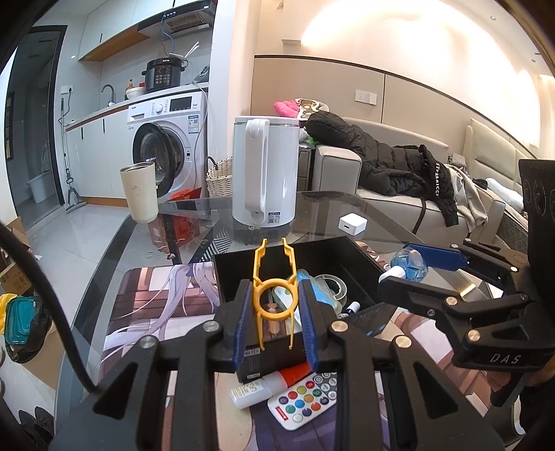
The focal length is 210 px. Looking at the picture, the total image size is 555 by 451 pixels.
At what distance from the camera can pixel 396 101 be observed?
4.133 feet

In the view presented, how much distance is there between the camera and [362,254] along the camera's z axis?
24.2cm

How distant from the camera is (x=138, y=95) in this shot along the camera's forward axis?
104.2 cm

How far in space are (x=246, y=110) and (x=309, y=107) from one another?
459mm

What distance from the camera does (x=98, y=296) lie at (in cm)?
22.4

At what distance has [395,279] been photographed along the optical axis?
0.12 meters

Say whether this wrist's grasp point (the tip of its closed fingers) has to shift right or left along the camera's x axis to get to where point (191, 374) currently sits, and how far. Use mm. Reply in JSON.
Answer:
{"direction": "left", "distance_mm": 27}

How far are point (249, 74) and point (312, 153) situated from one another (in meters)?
0.79

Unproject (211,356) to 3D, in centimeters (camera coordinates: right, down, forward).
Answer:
(-2.4, 4.6, 6.6)

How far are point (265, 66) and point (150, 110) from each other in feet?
3.01

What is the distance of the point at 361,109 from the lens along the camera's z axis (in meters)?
1.35

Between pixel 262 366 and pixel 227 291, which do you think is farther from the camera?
pixel 227 291

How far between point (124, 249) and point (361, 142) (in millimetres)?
1150

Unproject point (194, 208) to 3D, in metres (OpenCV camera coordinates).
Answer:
(-0.205, -0.056, 0.504)

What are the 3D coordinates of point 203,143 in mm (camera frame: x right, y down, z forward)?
(-424, -504, 1105)

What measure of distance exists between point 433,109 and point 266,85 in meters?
1.41

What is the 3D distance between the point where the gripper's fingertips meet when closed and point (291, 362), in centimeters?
9.1

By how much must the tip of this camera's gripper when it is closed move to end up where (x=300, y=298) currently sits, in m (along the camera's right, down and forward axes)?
(0.013, 0.001, -0.024)

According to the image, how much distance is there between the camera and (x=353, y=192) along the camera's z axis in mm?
930

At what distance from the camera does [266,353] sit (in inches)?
5.64

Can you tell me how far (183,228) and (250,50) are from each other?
149.3cm

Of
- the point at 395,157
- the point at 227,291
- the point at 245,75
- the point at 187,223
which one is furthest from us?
the point at 245,75

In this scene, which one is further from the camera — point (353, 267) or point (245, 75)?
point (245, 75)

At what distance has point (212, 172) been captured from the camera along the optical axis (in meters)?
1.03

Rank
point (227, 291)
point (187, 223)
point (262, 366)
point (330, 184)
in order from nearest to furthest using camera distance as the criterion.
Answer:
point (262, 366)
point (227, 291)
point (187, 223)
point (330, 184)

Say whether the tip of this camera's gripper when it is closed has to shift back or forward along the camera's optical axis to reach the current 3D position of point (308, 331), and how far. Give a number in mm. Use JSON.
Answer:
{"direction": "back", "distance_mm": 48}
